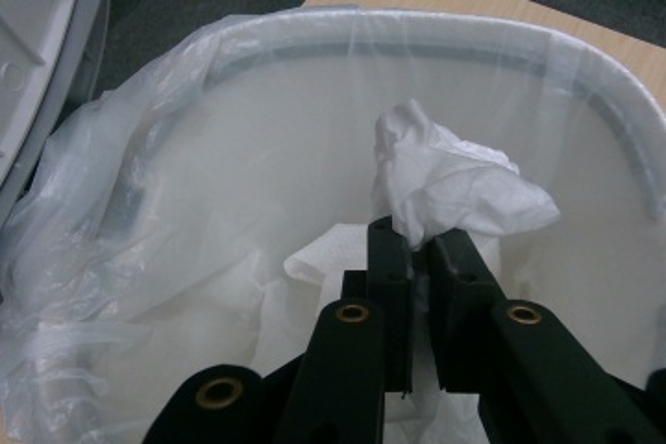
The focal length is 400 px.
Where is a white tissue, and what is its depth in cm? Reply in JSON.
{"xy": [450, 184], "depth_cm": 10.5}
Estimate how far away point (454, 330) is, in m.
0.080
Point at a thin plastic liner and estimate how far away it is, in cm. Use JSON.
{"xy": [206, 169], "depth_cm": 18.7}
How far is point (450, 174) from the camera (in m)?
0.107
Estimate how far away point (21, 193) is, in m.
0.119
